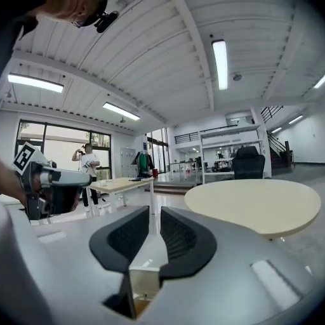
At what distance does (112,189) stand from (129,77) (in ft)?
7.34

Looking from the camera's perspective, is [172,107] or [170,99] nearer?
[170,99]

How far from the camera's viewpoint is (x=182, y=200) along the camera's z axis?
8.204 ft

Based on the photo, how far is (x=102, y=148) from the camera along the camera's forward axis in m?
3.67

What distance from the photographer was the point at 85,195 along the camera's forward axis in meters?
1.91

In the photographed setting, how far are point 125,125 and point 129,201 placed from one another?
3243 millimetres

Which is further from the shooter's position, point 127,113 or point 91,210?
point 127,113

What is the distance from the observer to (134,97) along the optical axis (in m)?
2.27

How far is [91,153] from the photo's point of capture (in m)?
2.03

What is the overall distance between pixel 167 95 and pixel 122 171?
312.3 centimetres

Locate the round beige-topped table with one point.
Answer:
(255, 204)

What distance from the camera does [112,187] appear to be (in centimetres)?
116.5

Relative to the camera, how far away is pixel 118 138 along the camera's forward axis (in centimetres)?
412.9

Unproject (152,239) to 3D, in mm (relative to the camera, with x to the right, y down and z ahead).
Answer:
(-132, 1069, 1130)

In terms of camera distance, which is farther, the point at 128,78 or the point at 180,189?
the point at 180,189

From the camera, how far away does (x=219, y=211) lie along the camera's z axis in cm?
41.9

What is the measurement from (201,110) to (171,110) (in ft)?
3.68

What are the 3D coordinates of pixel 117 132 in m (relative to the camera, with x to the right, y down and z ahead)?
(-2.093, -1.400, 4.037)
